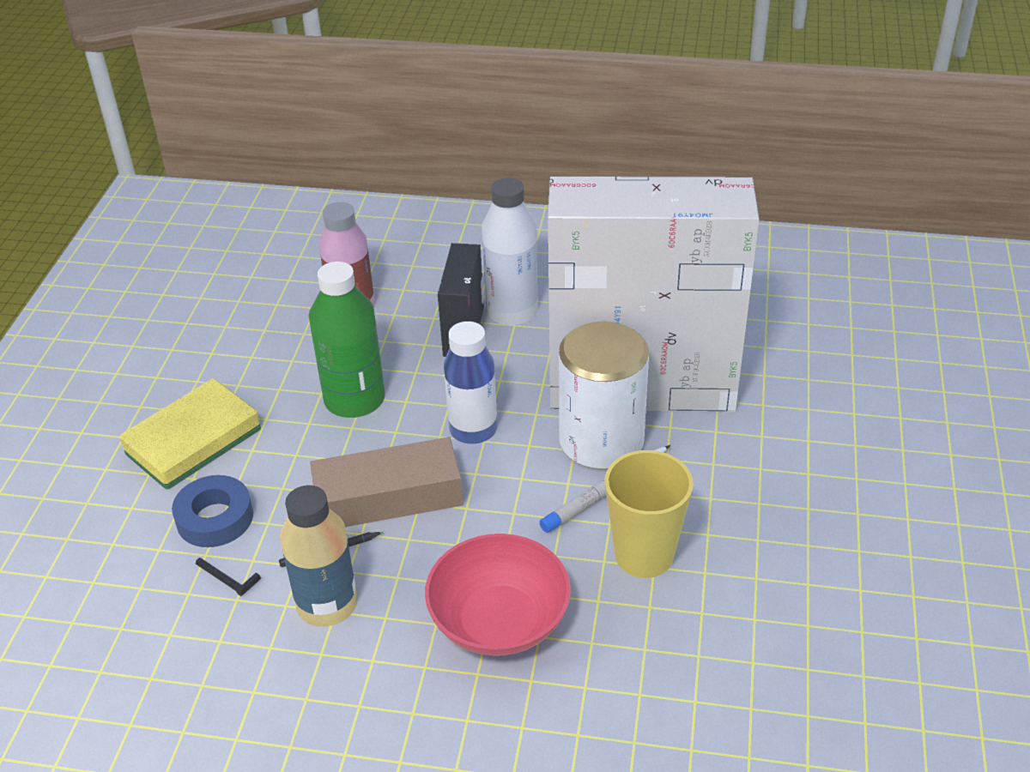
(1) The spot at pixel <918, 27> farther than the bottle at pixel <510, 255> by, in inches?
Solution: 74.1
(2) The spot at pixel <804, 25> farther than the spot at pixel <184, 422> by, in inches?
Solution: 77.7
(3) For the log: distance between the spot at pixel <351, 342> and the box at pixel <460, 289>, in inches?
Solution: 4.9
(4) How far away does the box at pixel <460, 289> sit from the point where this was shot, in inches?
Solution: 46.0
(5) Can you tell how far the spot at pixel <351, 342> is from the camera, in inches?
Solution: 43.4
